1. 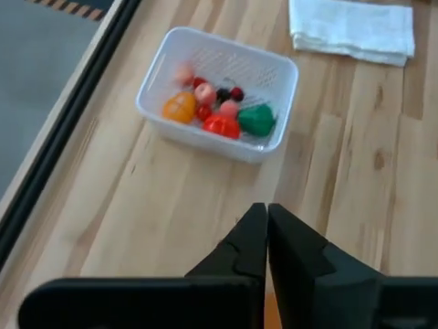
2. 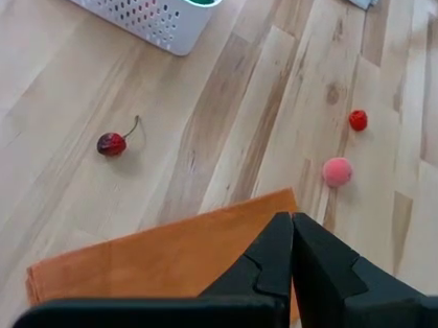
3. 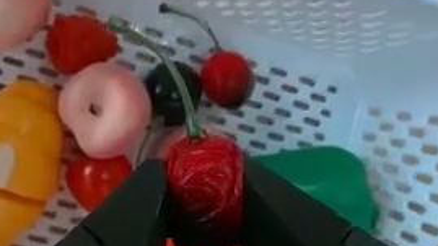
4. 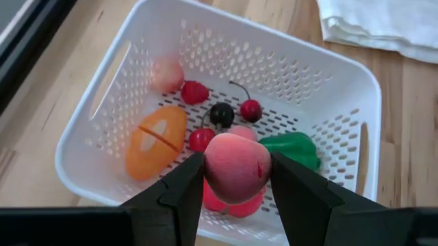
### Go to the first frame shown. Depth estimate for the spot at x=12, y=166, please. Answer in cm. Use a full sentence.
The spot at x=12, y=166 appears at a camera distance of 137 centimeters.

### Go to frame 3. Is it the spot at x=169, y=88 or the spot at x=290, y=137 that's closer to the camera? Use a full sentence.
Of the spot at x=169, y=88 and the spot at x=290, y=137, the one in front from the camera's view is the spot at x=169, y=88.

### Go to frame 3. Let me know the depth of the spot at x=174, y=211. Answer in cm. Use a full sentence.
The spot at x=174, y=211 lies at roughly 9 centimeters from the camera.

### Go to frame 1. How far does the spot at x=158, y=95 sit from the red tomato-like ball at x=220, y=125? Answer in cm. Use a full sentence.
The actual distance between the red tomato-like ball at x=220, y=125 and the spot at x=158, y=95 is close to 10 centimeters.

